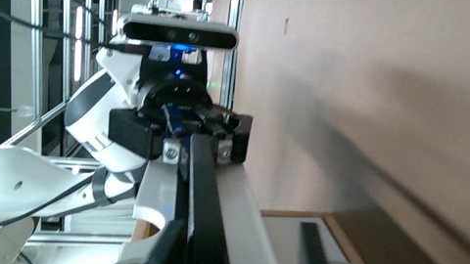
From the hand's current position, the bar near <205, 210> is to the left.
